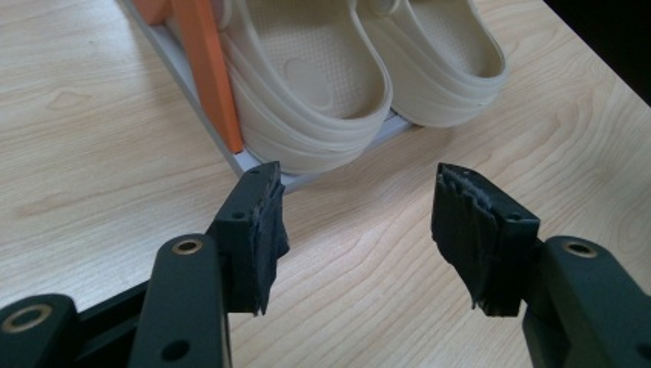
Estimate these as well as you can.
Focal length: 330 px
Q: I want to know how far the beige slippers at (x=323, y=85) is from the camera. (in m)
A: 0.200 metres
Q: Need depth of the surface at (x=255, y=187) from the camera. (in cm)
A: 9.1 centimetres
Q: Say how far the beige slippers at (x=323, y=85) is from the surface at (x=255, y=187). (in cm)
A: 12.6 centimetres
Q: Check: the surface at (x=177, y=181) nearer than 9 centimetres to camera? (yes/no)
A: No
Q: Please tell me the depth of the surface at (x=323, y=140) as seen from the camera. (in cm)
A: 16.8 centimetres
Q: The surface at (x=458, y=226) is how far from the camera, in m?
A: 0.092 metres
